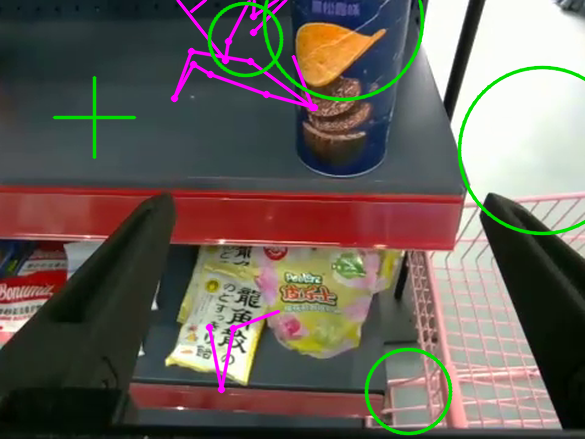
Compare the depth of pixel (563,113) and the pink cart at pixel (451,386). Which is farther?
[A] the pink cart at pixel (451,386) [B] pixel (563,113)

B

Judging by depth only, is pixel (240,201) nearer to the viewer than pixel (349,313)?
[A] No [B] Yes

B

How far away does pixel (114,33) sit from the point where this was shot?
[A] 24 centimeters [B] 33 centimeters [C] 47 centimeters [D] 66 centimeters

C

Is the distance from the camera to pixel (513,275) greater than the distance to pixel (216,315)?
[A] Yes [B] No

B

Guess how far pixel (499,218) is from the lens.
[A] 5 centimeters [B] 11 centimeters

B

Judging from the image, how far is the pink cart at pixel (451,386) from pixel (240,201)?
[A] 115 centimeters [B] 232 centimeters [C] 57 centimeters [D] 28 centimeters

D

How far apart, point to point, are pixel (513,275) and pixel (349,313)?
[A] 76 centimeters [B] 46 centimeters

B

